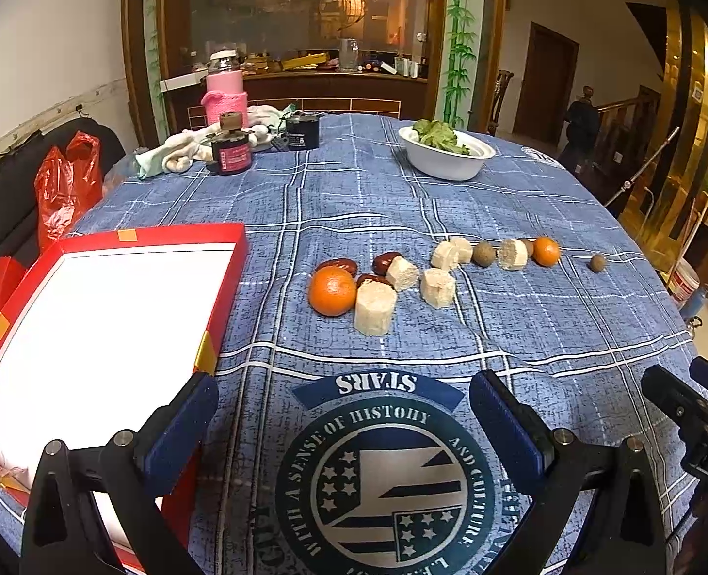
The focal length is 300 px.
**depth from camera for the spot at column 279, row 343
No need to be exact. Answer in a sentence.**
The camera is separated from the spot at column 279, row 343 by 0.18 meters.

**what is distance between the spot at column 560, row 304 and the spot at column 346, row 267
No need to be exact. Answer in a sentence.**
A straight line from the spot at column 560, row 304 to the spot at column 346, row 267 would be 0.21 meters long.

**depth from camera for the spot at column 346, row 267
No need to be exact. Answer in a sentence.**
The camera sees the spot at column 346, row 267 at a depth of 0.24 meters.

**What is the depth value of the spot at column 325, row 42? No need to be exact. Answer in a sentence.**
The scene depth at the spot at column 325, row 42 is 0.99 meters.

